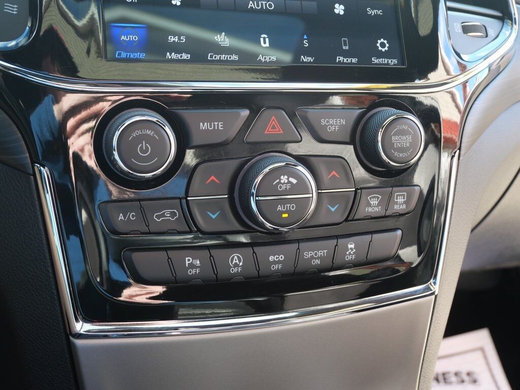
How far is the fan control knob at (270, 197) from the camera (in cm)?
32.7
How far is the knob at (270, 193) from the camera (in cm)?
32.7
